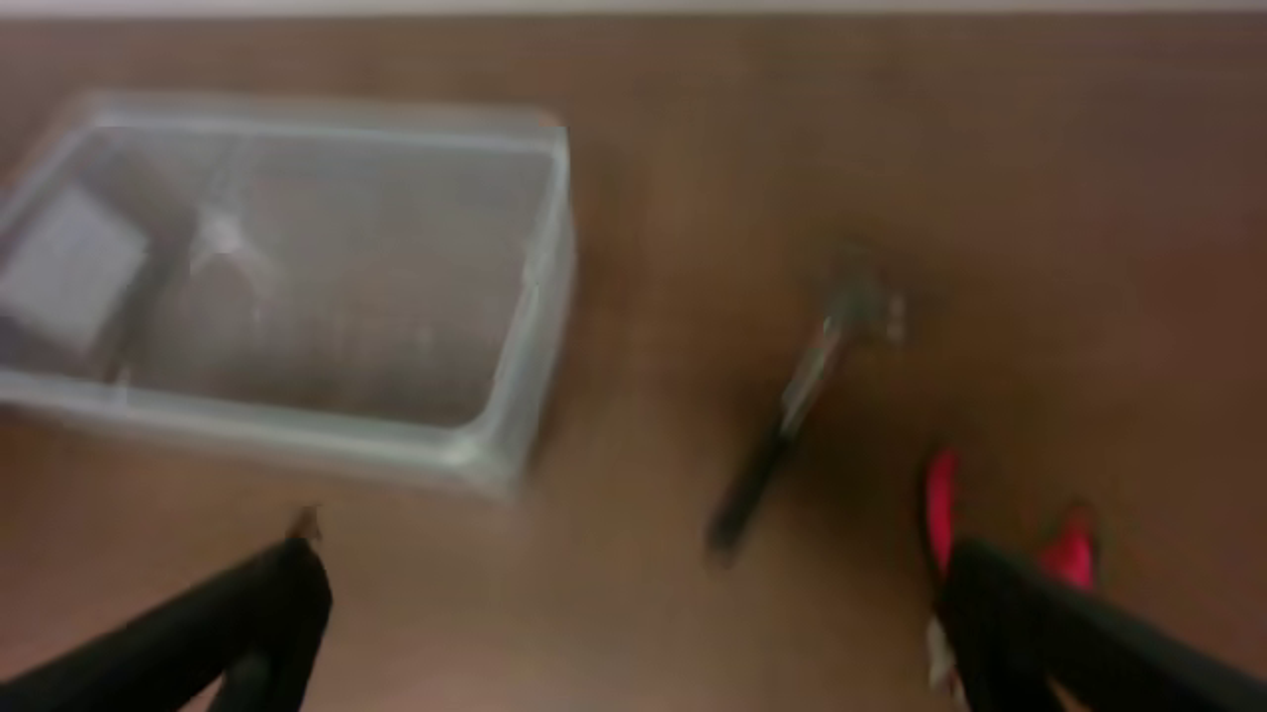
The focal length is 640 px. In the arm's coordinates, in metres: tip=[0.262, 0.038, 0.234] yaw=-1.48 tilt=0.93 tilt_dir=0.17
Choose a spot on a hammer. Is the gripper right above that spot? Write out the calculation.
Hammer: at (802, 404)
Going straight down, the gripper lands at: (680, 667)
Gap right in the image ≈ 0.072 m
Gap up in the image ≈ 0.132 m
Image right, in the arm's axes = (cos(yaw), sin(yaw)) = (cos(-1.48), sin(-1.48)) = (0.091, -0.996)
Image up, in the arm's axes = (-sin(yaw), cos(yaw)) = (0.996, 0.091)
Move = gap right × image right + gap up × image up = 0.072 × (0.091, -0.996) + 0.132 × (0.996, 0.091) = (0.138, -0.060) m
Goal = tip + move = (0.262, 0.038) + (0.138, -0.060) = (0.400, -0.022) m
Length of the move = √(0.138² + (-0.060)²) = 0.150 m
Lined up (within 0.02 m)? 0.150 ≥ 0.02, so no
